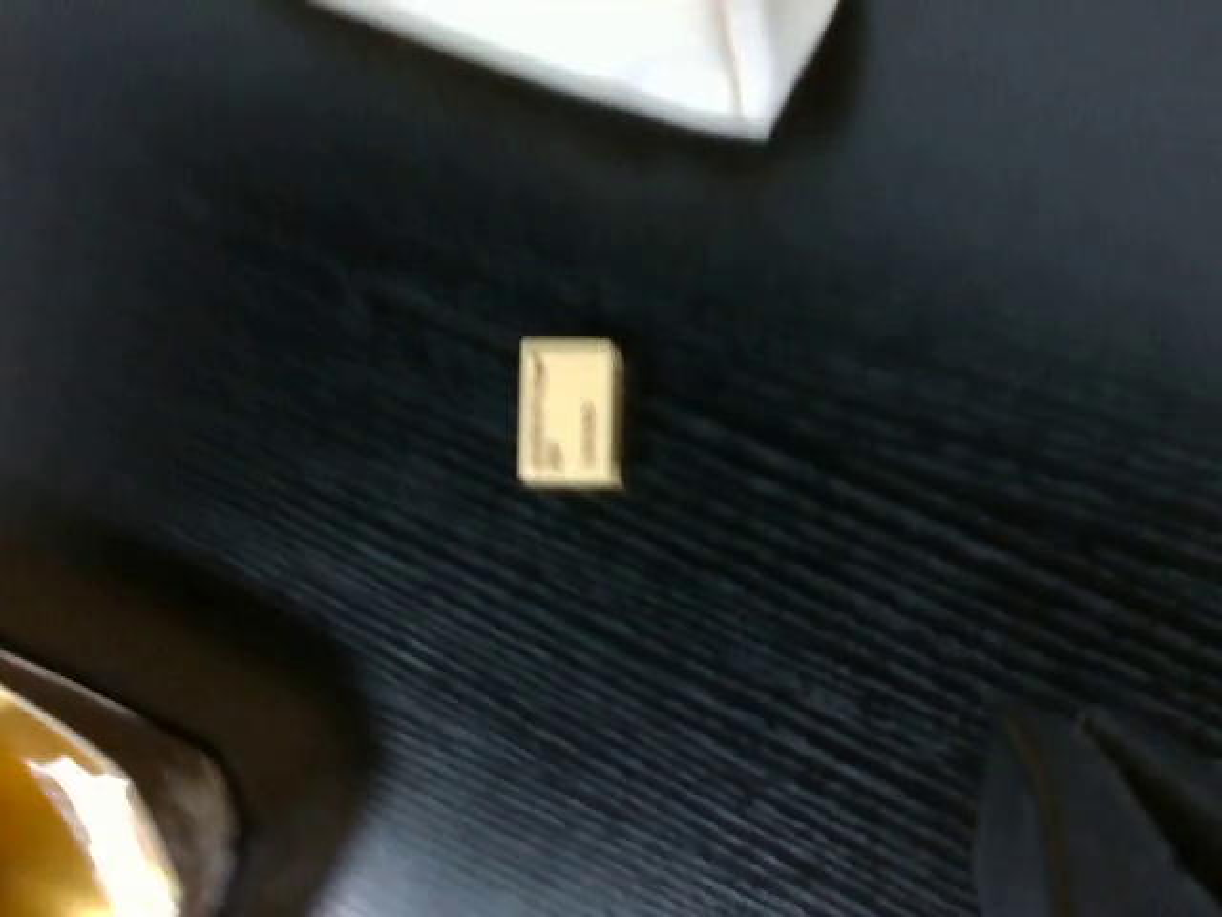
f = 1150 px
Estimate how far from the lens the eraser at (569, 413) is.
approximately 28.0 cm

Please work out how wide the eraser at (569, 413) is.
approximately 2.5 cm

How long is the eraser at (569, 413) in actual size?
approximately 3.7 cm

